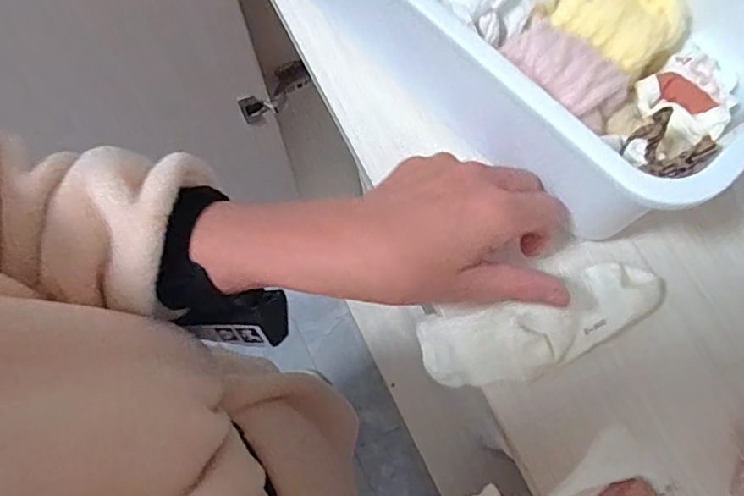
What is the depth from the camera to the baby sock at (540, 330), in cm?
34.6
